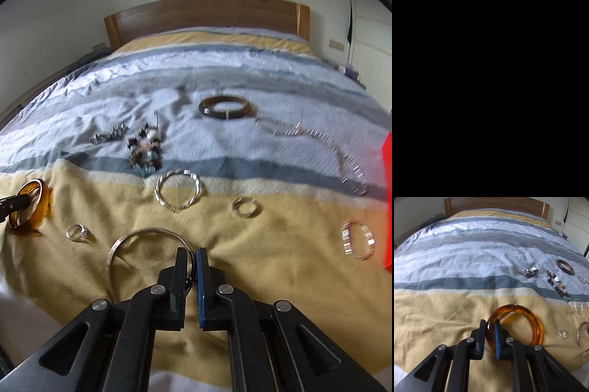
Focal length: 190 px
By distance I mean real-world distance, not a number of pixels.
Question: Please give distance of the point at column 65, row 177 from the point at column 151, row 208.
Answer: 4.4 inches.

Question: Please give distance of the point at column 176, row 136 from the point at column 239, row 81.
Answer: 8.8 inches.

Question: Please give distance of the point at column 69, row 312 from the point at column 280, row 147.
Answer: 9.5 inches.

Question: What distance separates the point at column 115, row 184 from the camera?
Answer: 6.8 inches.

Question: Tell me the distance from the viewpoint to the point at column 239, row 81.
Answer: 12.4 inches.

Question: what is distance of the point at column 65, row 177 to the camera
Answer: 6.6 inches.

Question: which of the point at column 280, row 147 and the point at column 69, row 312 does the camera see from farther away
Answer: The point at column 280, row 147.

